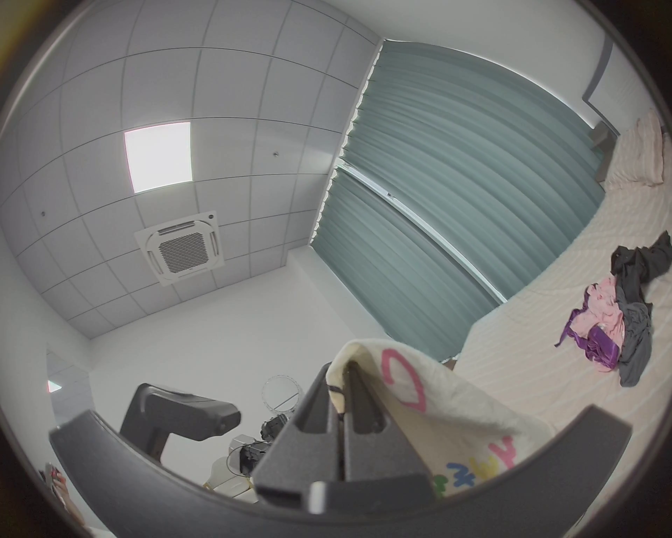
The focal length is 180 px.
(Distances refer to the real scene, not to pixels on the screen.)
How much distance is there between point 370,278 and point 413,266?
0.713 metres

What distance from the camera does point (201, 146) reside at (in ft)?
3.911

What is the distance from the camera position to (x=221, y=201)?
5.719ft

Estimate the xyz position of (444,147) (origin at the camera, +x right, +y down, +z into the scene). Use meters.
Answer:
(1.022, -1.133, 1.331)

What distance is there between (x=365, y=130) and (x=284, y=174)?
1.136 m

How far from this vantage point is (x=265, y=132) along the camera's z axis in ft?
4.847

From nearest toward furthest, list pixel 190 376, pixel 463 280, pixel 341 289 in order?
pixel 463 280
pixel 190 376
pixel 341 289

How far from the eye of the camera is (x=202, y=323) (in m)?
2.239

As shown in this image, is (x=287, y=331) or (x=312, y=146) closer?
(x=312, y=146)

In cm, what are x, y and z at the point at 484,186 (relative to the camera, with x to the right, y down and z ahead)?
(129.8, -71.7, 121.3)

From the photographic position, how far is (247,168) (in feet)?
5.464

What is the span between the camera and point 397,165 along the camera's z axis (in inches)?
68.73

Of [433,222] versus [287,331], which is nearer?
[433,222]

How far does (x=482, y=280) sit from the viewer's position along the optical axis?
4.661ft

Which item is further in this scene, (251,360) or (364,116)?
(251,360)

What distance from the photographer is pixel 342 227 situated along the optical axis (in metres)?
2.654

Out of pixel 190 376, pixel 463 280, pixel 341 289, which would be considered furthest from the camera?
pixel 341 289

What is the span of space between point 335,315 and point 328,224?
142.9cm

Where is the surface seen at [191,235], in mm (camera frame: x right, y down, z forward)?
(-1658, -386, 1742)

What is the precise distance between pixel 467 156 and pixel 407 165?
0.621 metres

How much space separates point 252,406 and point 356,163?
331.8cm

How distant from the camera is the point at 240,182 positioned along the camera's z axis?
5.670 ft

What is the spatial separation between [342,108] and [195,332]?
11.617ft
